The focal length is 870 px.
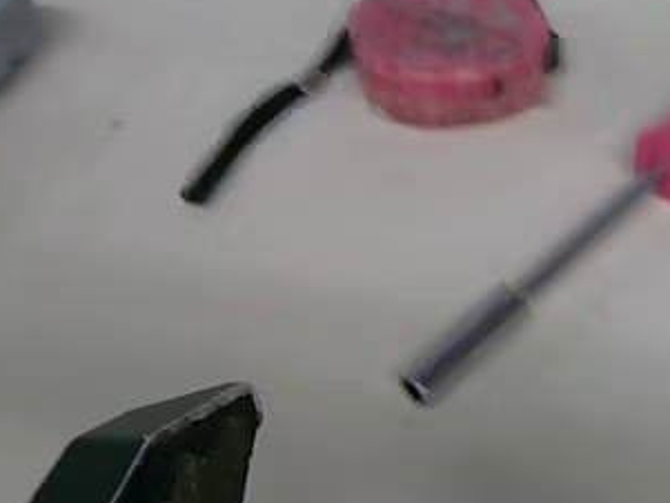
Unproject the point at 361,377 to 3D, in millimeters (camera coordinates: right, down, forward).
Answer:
(6, 28, 193)

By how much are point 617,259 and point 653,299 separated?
16 millimetres

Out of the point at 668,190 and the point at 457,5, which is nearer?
the point at 668,190

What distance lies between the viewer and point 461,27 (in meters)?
0.268

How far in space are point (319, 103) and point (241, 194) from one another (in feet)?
0.147

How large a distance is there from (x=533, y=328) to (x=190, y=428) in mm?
129

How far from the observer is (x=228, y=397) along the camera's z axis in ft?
0.317

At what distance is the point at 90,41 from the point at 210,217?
0.102 m

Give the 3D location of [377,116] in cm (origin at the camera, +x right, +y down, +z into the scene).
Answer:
(1.3, -3.9, 26.6)

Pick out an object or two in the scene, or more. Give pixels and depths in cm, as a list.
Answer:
- tape measure (450, 45): 26.2 cm

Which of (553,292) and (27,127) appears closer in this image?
(553,292)

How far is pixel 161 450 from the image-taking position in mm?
75

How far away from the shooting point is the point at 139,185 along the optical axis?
253 mm

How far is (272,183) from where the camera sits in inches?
9.75

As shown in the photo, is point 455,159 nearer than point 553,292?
No

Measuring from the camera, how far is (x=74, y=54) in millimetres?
305

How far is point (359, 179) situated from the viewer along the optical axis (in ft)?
0.805

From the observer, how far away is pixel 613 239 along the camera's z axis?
0.216m
